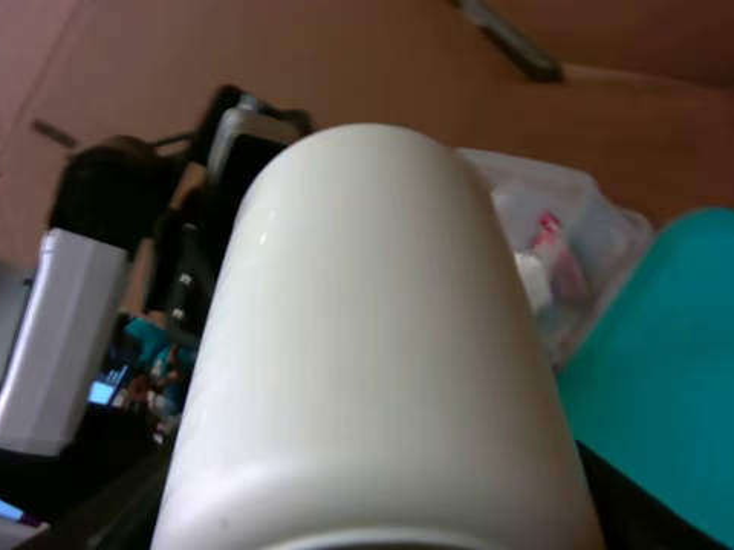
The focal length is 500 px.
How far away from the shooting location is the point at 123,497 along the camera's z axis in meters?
0.066

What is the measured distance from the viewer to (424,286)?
7.9 cm

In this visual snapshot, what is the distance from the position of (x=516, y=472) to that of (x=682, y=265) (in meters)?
0.489

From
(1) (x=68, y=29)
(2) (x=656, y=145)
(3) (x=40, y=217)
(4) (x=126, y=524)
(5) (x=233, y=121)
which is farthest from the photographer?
(3) (x=40, y=217)

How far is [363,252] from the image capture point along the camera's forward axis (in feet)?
0.269

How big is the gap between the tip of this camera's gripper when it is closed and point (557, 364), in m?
0.488

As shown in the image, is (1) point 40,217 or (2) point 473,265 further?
(1) point 40,217

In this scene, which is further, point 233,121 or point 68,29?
point 68,29

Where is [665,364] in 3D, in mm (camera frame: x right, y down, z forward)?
(265, 79, 435)

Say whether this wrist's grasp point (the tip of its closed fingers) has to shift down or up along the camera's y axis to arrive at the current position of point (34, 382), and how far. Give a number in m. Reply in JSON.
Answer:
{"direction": "down", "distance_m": 0.044}

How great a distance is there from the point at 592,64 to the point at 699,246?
0.350 m

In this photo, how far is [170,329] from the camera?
271 mm

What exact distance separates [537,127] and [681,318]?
1.449 feet

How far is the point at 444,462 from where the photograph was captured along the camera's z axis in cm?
6.0

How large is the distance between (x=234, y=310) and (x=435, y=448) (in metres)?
0.042

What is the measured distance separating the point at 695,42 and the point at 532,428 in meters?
0.588

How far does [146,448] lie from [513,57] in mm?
913

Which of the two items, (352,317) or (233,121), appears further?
(233,121)

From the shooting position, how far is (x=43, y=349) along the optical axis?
0.357 m

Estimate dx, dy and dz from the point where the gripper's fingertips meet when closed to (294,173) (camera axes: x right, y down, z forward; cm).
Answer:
(-1.6, -5.6, 0.8)

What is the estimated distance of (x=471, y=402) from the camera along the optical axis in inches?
2.64

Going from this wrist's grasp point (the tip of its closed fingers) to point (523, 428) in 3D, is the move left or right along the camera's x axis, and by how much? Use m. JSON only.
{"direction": "right", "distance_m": 0.021}

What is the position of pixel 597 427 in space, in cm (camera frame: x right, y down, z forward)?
(21.7, 14.3, 46.2)

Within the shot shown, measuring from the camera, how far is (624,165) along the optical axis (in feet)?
1.927

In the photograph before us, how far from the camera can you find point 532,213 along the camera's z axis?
68.5 centimetres

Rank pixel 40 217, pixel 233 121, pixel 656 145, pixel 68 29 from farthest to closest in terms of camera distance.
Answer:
pixel 40 217
pixel 68 29
pixel 656 145
pixel 233 121

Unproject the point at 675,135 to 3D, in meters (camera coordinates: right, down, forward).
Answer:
(0.344, -0.156, 0.544)
